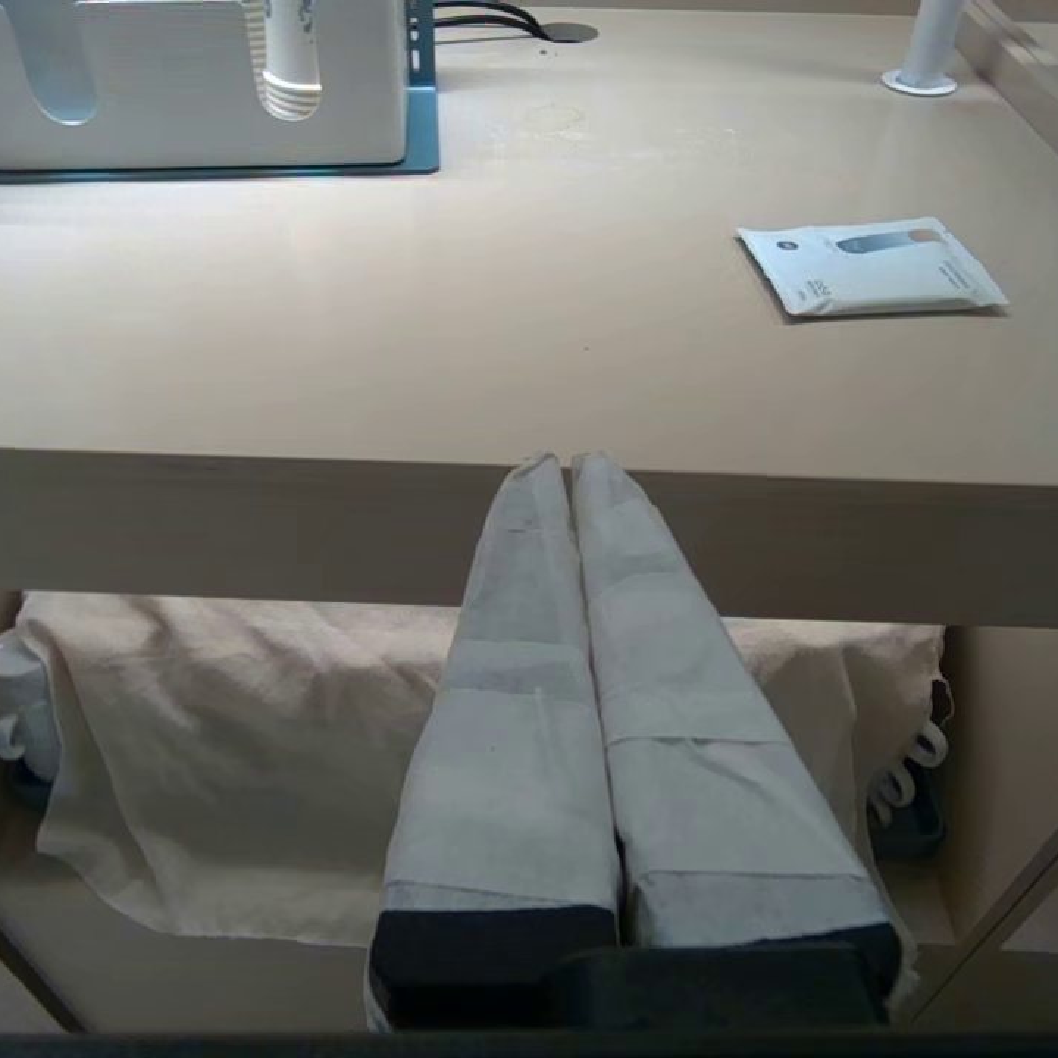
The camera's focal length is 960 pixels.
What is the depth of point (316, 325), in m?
0.497
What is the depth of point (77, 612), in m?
0.757
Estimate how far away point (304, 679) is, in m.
0.748
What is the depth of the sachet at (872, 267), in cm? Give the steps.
Physical span: about 12.3 cm
Opposite edges: (762, 274), (979, 262)
Apparent span = sqrt((979 - 762)^2 + (274 - 262)^2) = 217 px
Distance from the camera = focal length * physical span / apparent span = 960 * 12.3 / 217 = 54.4 cm
